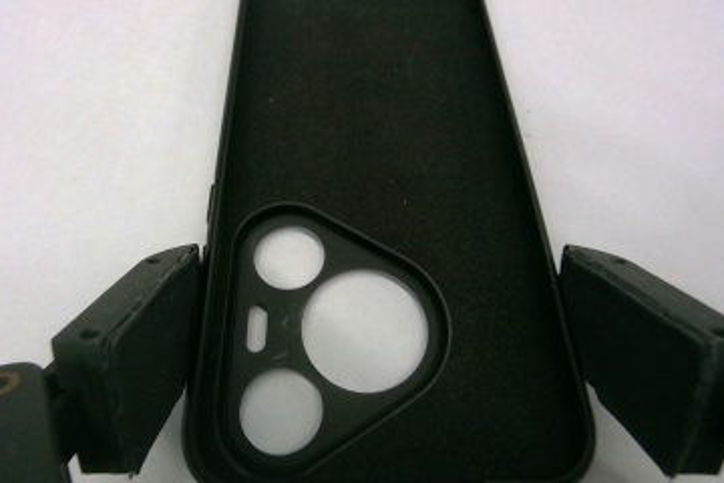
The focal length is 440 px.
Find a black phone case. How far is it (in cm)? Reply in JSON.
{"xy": [369, 137], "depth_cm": 10.8}
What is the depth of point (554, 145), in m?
0.123
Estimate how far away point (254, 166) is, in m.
0.103
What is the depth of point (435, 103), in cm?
11.4
